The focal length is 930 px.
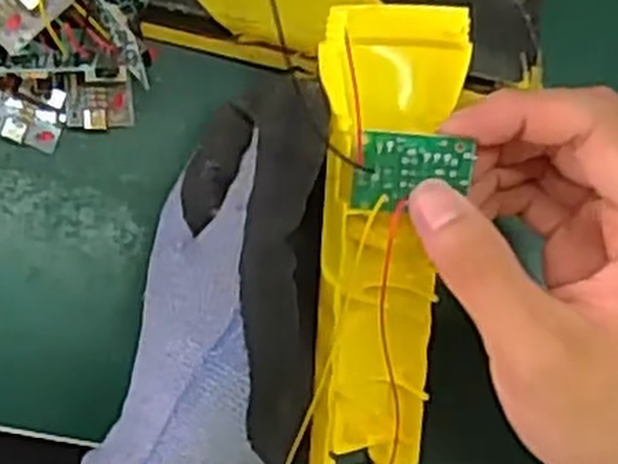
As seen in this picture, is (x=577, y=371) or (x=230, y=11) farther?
(x=230, y=11)

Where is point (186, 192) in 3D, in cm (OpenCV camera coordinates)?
(-4.0, -1.3, 29.7)

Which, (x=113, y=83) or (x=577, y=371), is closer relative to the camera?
(x=577, y=371)

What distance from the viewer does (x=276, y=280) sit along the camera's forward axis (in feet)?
0.88

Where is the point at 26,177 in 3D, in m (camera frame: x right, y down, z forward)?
(-0.102, -0.020, 0.327)

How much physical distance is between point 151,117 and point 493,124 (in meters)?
0.13

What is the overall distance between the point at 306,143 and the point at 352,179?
0.065ft

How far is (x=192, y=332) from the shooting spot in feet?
0.86

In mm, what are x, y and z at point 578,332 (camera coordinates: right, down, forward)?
(76, 29, 275)

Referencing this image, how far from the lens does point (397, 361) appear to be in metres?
0.33

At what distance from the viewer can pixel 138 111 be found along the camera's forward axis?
0.34 meters

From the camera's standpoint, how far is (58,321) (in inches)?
12.90

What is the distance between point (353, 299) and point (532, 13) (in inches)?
5.32

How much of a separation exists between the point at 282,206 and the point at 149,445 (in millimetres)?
80

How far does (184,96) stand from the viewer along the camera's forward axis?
34.5 centimetres

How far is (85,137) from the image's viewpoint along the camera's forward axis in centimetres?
33.2

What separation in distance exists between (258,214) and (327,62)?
54 millimetres

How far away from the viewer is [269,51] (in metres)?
0.34

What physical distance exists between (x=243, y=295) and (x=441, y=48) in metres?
0.10

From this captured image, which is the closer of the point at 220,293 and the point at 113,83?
the point at 220,293

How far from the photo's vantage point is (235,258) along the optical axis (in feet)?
0.86
